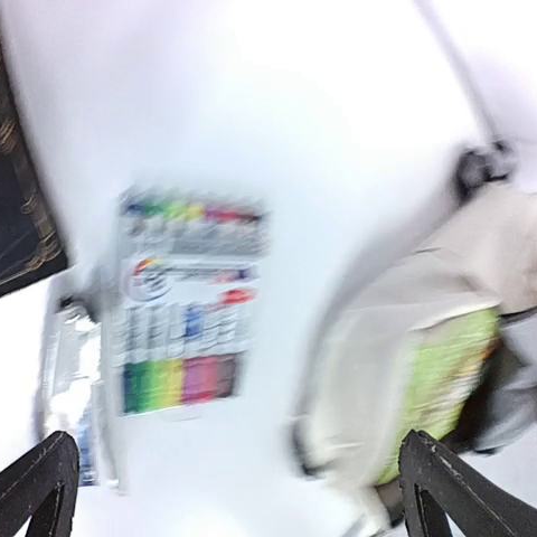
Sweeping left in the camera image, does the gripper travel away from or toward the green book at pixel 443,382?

away from

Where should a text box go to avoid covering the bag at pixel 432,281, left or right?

left

